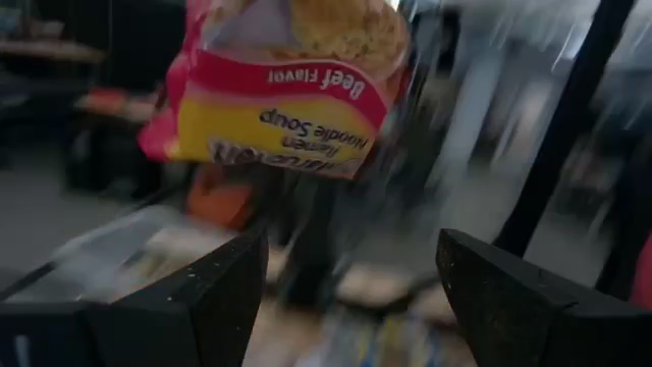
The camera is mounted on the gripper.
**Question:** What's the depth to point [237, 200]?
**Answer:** 98.9 in

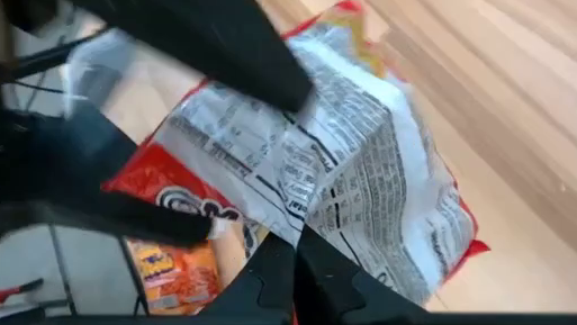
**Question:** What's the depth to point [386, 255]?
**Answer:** 4.5 in

